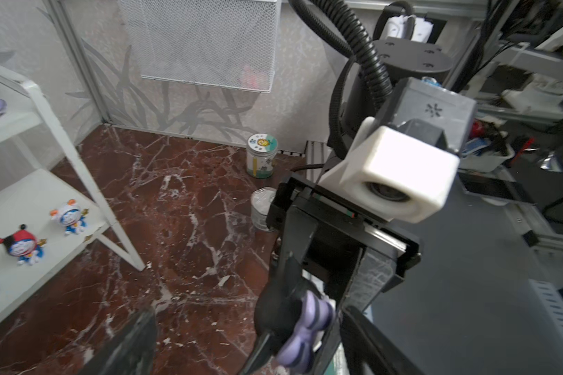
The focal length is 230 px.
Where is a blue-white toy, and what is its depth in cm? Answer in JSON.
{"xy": [68, 214], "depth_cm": 31.7}
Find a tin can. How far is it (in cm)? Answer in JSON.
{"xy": [262, 143], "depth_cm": 61.7}
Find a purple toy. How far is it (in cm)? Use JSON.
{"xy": [295, 355], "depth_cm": 9.6}
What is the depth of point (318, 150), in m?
0.741
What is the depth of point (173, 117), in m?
0.815
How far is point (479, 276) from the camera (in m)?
0.487
